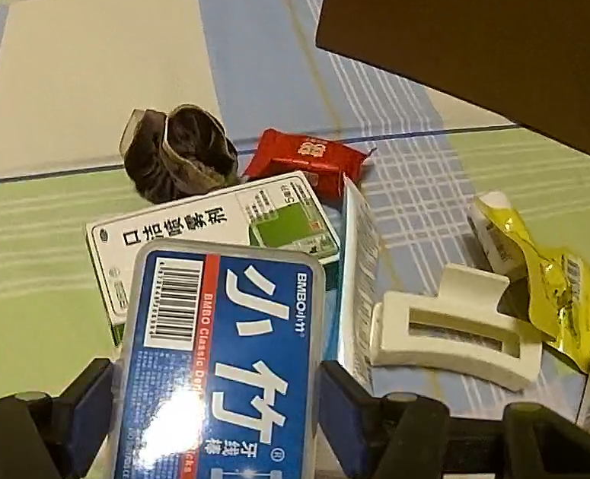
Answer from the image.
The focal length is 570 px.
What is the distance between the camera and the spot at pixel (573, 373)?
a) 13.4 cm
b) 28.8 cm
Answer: b)
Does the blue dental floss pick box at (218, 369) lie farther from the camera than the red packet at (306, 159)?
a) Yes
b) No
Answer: b)
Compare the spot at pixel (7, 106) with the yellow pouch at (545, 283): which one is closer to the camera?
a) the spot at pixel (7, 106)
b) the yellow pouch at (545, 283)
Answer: b)
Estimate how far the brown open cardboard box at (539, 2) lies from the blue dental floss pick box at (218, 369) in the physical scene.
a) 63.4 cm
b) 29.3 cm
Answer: b)
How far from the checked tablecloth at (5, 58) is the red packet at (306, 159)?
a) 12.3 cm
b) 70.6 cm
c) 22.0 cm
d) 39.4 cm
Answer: c)
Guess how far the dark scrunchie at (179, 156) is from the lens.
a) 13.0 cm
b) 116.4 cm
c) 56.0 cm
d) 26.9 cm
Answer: d)
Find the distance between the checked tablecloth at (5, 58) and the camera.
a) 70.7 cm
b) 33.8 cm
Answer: b)
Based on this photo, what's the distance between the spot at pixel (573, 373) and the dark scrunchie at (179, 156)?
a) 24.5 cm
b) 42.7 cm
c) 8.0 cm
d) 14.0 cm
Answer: a)
